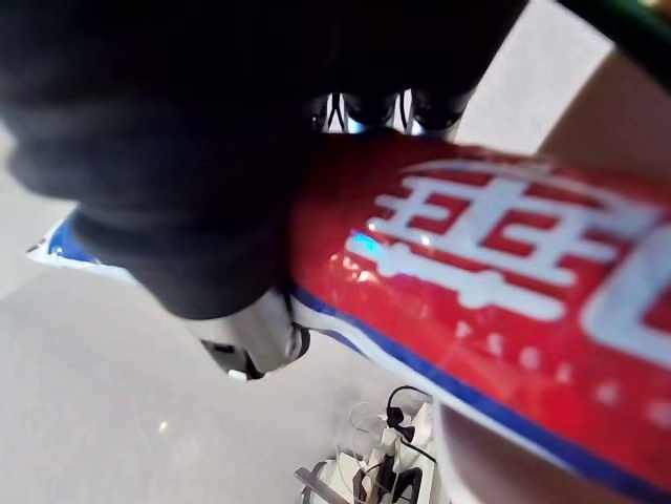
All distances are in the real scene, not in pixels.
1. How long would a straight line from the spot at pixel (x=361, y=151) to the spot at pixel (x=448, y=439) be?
~7.1 cm
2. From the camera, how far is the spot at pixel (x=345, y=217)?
~7.2 cm
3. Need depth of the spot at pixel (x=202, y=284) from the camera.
~6.8 cm
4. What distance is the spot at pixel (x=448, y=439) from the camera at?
~7.2 cm
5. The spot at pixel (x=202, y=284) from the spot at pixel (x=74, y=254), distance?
~12.1 cm
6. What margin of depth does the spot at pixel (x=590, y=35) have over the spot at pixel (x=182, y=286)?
~22.5 cm
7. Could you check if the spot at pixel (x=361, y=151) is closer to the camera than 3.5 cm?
no
